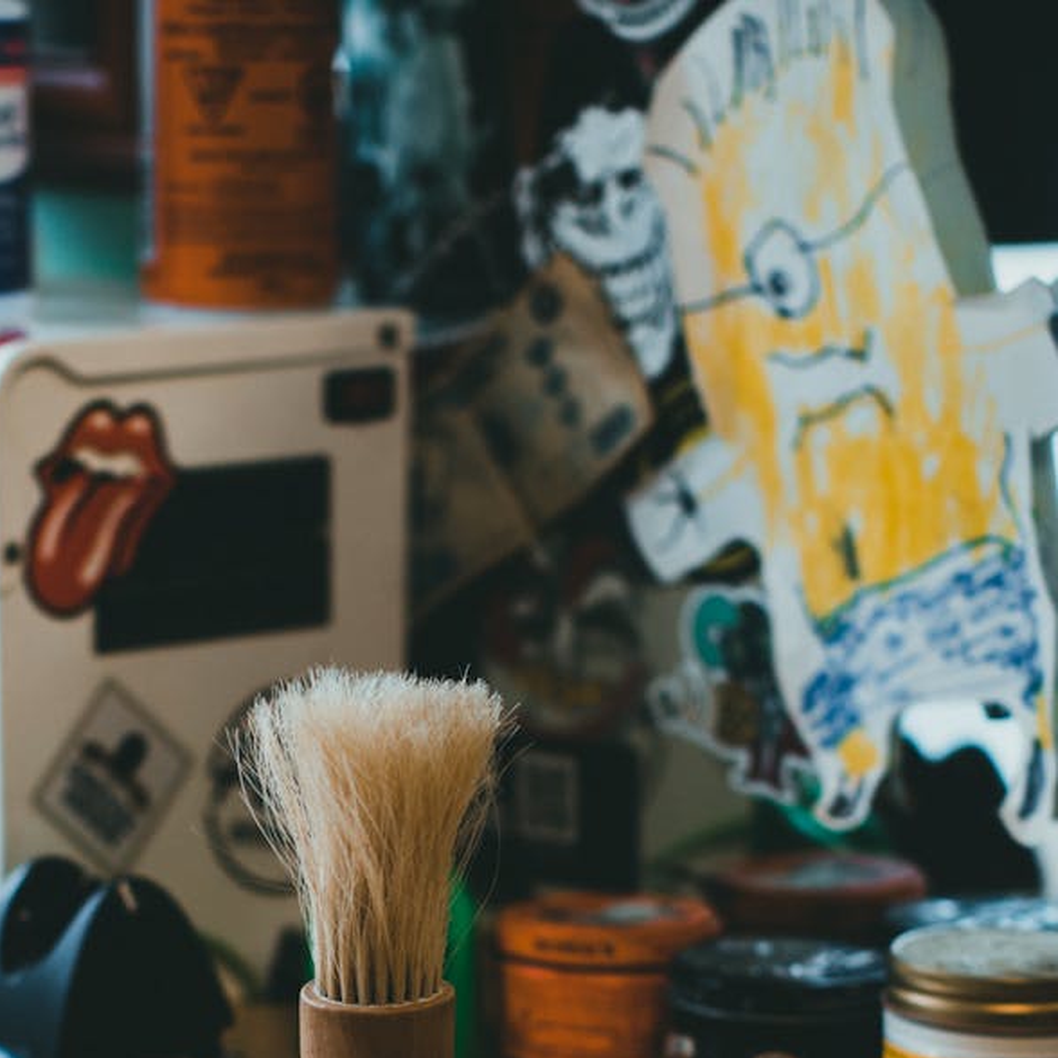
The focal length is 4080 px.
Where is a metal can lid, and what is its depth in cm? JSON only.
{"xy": [810, 891], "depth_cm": 146.4}
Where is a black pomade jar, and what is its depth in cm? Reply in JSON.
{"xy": [776, 1030], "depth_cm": 136.7}
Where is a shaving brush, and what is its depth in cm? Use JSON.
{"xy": [375, 936], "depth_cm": 116.2}
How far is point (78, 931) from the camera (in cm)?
137.6
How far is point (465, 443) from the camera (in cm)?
160.1
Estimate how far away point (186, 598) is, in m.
1.487
